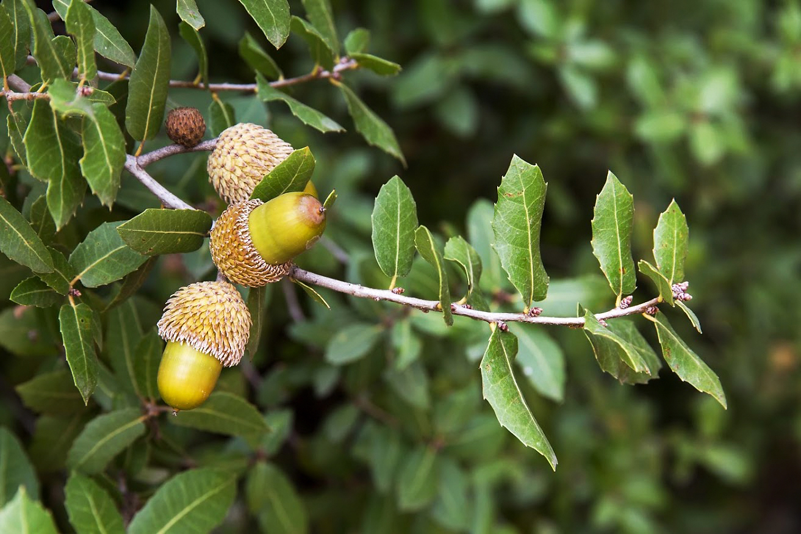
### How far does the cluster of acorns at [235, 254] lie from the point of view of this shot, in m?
approx. 0.282 m

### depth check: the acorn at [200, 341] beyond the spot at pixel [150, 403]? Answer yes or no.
no

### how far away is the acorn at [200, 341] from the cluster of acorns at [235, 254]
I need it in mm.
approx. 22 mm

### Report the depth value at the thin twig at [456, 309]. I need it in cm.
approx. 29.4 cm

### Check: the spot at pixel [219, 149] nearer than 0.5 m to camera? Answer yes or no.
yes

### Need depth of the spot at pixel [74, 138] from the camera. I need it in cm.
approx. 28.0 cm

